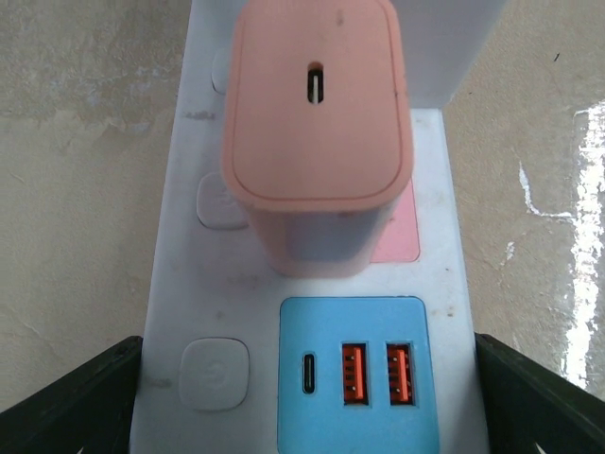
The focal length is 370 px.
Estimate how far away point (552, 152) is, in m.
0.151
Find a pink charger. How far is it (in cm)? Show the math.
Position in the image: (318, 151)
Edges: (224, 138), (411, 138)
Apparent span = 411 − 224 = 187 px
Real span ≈ 2.8 cm
Distance from the camera = focal length × real span ÷ apparent span = 370 × 2.8 ÷ 187 = 5.5 cm
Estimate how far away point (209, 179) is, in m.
0.099
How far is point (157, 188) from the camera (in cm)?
18.7
